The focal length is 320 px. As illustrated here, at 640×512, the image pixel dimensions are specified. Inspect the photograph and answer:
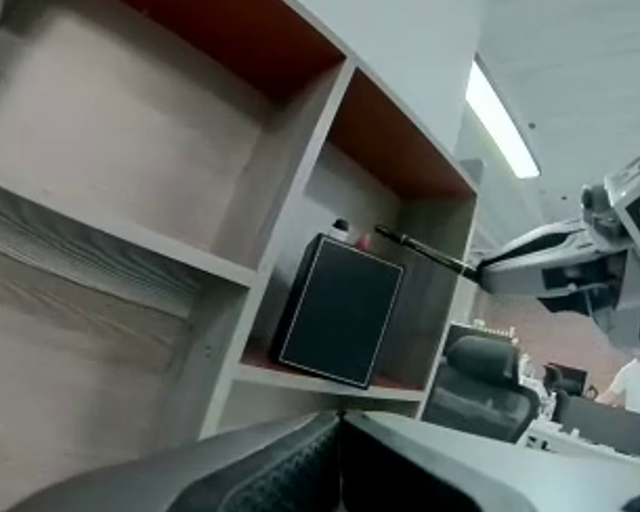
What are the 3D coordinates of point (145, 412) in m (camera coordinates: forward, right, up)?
(0.290, -0.183, -0.162)

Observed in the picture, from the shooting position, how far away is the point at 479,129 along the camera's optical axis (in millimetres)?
2399

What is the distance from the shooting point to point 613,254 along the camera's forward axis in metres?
0.180

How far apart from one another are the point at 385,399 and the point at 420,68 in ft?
1.817

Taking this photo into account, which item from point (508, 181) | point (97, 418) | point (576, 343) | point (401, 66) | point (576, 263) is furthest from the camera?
point (576, 343)

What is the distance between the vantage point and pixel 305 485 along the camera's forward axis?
81 millimetres

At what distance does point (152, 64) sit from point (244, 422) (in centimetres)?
41.2

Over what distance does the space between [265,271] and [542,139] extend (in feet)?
9.532

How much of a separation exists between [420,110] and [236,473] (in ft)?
1.897

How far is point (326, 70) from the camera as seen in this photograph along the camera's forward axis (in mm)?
273

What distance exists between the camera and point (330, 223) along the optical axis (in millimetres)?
414

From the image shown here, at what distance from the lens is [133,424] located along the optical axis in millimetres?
282

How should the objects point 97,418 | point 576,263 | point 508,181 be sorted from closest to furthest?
point 576,263, point 97,418, point 508,181

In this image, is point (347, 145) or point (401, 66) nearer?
point (347, 145)

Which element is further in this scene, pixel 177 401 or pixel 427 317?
pixel 427 317

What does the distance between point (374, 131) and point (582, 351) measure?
17.517ft

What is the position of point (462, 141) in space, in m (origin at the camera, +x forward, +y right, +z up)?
(2.638, 1.291, 1.053)

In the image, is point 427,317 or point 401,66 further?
point 401,66

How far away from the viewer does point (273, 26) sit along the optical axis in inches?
9.51

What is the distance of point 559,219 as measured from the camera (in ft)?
10.440

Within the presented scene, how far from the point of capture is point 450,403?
1.220 m

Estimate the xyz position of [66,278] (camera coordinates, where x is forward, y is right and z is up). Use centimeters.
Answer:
(24.1, -22.6, -1.9)

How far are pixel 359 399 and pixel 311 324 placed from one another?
22.0cm
